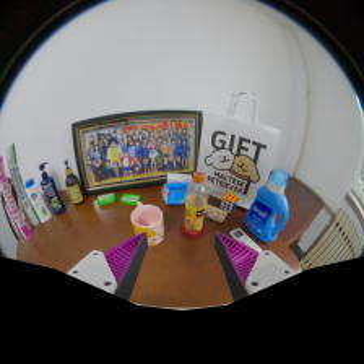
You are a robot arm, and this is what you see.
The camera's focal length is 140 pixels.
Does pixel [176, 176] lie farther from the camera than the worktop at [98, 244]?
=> yes
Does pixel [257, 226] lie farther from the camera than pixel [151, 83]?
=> no
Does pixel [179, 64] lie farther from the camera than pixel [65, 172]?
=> yes
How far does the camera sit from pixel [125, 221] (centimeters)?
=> 47.5
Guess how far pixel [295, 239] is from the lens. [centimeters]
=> 49.9
